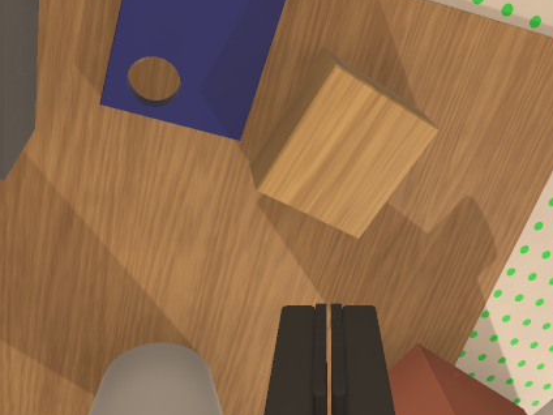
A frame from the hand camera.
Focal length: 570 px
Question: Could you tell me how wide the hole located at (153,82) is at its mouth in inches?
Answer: 0.9

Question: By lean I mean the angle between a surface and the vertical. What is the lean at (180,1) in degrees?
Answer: 90

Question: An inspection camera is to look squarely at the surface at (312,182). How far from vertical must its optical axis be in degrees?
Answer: 0

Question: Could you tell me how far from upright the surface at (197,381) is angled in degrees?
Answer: 9

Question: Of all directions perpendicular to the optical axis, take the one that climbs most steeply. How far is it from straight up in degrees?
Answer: 60

